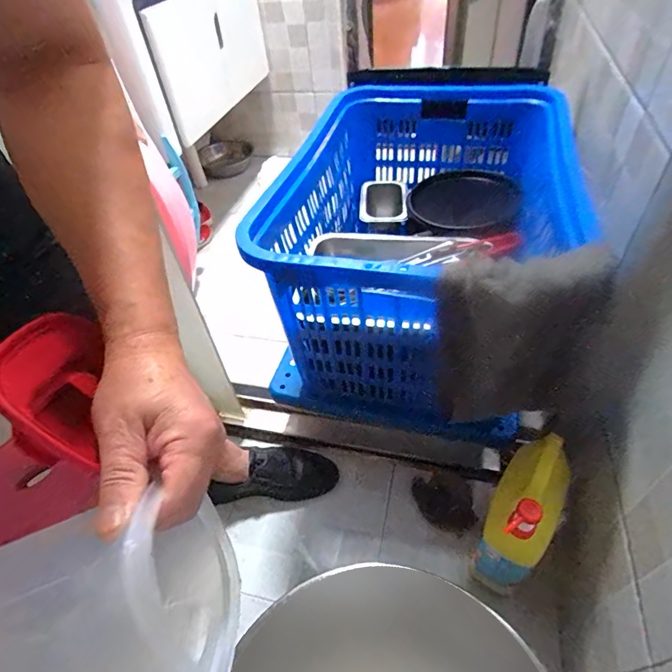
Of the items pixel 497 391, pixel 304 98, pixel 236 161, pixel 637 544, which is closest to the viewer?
pixel 637 544

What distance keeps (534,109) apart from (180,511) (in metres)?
0.838

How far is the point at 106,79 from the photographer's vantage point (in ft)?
1.043

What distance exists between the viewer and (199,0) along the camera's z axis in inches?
53.74

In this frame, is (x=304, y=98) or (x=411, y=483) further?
(x=304, y=98)

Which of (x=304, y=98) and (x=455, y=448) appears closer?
(x=455, y=448)

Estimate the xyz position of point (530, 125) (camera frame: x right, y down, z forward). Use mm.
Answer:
(352, -381, 780)

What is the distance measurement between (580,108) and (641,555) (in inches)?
35.81

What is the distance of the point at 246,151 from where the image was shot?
1.766m

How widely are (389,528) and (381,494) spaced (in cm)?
6.4

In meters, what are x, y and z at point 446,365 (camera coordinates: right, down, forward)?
(0.164, 0.043, 0.638)

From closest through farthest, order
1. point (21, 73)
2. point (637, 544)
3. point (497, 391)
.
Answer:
point (21, 73) < point (637, 544) < point (497, 391)

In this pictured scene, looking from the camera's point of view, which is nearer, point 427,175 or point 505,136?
point 505,136

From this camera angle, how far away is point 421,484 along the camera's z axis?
85.4cm

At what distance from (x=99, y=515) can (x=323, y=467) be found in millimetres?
673

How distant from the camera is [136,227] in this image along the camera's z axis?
320 mm

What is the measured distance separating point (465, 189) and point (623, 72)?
1.166 ft

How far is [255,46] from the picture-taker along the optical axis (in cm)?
146.1

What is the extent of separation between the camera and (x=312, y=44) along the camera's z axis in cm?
147.8

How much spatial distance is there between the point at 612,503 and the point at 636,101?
1.912 feet

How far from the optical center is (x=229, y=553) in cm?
32.7

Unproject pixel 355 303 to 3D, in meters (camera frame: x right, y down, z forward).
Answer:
(0.028, -0.045, 0.608)

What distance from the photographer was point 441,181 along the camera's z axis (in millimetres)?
1003
